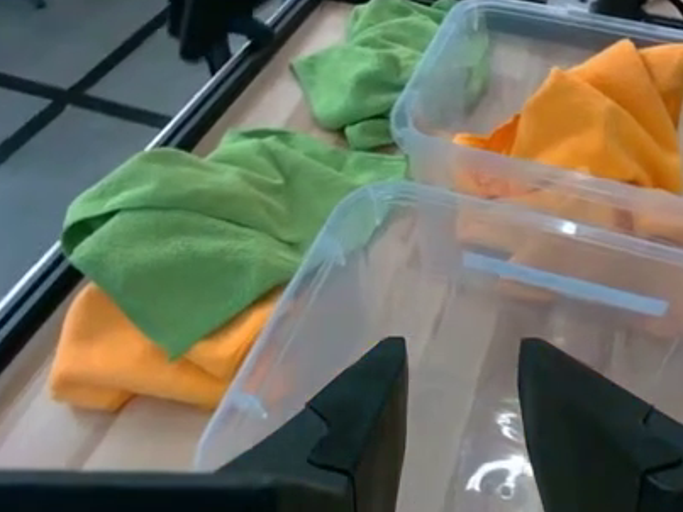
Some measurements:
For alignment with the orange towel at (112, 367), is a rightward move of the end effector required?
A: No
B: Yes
A: No
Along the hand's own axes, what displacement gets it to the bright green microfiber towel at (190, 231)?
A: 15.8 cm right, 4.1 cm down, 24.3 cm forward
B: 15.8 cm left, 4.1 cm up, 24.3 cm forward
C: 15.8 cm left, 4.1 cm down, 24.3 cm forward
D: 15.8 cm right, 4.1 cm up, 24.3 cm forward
C: 15.8 cm left, 4.1 cm down, 24.3 cm forward
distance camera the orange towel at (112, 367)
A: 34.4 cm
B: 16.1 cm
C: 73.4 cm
A: 34.4 cm
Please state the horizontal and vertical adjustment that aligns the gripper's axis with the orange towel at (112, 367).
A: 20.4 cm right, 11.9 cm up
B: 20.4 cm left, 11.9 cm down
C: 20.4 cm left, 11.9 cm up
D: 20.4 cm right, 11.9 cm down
B: 20.4 cm left, 11.9 cm down
